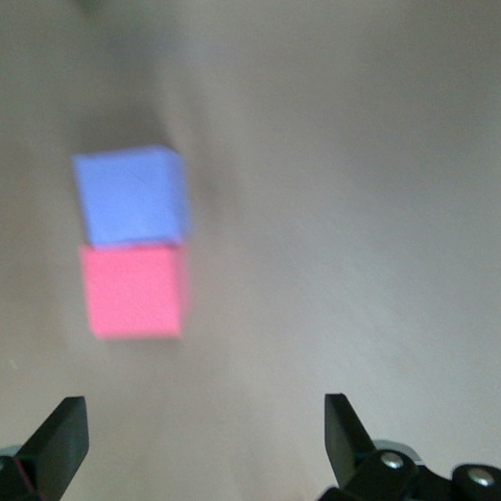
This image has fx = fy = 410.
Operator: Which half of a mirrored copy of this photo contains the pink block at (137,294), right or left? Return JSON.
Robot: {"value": "right"}
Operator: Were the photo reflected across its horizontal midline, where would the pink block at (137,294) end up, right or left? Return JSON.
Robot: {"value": "left"}
